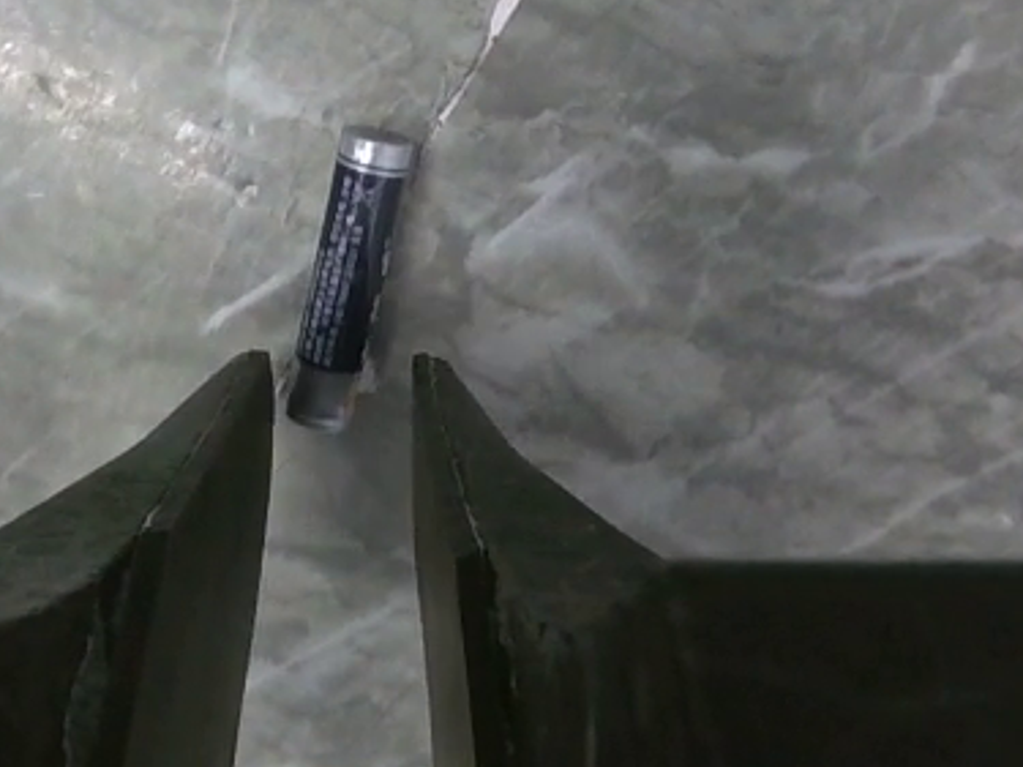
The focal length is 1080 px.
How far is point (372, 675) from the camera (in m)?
0.173
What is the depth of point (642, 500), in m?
0.160
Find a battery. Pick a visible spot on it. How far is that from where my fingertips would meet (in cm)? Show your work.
Where the fingertips would meet: at (336, 378), depth ≈ 14.9 cm
Battery: at (375, 156), depth ≈ 14.1 cm
Forward = object depth - fingertip depth = 14.1 - 14.9 = -0.8 cm
Right of the fingertips ≈ 0.5 cm
Down from the fingertips ≈ -3.0 cm
Distance = √(forward² + right² + down²) = √((-0.8)² + 0.5² + (-3.0)²) = 3.1 cm
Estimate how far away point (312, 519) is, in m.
0.165
